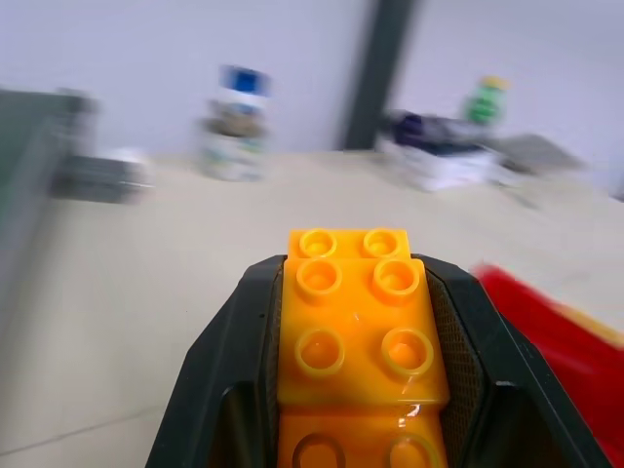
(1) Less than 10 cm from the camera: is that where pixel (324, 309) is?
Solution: yep
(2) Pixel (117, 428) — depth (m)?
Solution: around 0.221 m
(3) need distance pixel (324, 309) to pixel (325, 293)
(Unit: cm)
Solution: around 0.3 cm
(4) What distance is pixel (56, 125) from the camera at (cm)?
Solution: around 41.8 cm
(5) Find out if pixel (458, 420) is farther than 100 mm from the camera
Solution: nope
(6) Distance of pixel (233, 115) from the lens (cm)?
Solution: around 48.0 cm
